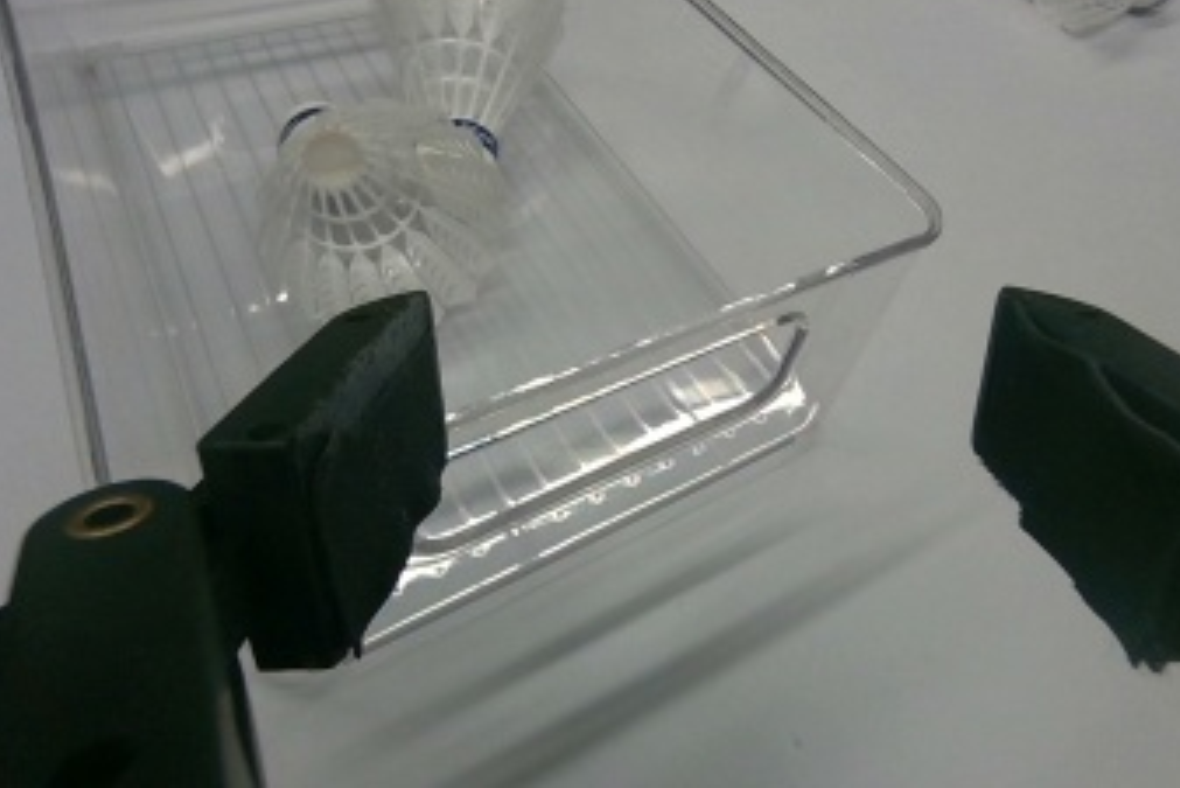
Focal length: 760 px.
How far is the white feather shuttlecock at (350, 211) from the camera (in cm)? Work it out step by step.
Real size ≈ 7.2 cm
Edges: (263, 214), (504, 207)
Size in pixels = √((504 - 263)² + (214 - 207)²) = 241 px
Depth = focal length · real size / size in pixels = 760 · 7.2 / 241 = 22.7 cm
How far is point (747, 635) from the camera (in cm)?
17.8
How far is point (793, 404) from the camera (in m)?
0.22
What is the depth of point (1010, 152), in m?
0.32
